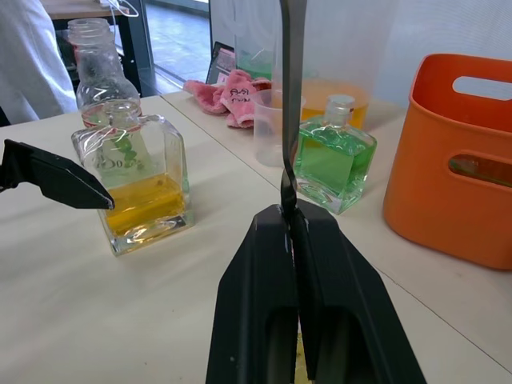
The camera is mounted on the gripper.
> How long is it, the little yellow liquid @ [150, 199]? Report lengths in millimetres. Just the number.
72
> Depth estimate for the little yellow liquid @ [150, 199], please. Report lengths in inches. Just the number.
11.8
